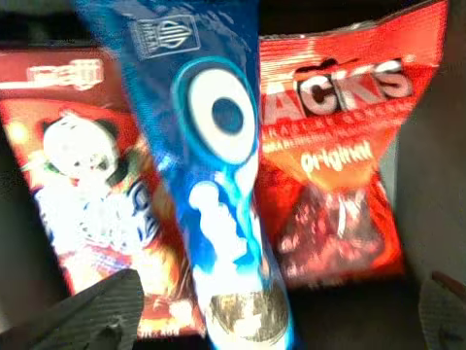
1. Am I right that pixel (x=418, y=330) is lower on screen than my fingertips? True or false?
true
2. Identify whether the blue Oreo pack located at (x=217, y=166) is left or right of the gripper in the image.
left
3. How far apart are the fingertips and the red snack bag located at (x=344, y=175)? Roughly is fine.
6 cm
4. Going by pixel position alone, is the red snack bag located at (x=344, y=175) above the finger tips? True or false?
true
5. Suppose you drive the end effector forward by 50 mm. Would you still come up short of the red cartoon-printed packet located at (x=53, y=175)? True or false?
false
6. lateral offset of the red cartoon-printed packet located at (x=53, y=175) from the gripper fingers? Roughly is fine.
left 9 cm
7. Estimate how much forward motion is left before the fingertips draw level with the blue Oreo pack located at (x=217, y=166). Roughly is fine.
2 cm
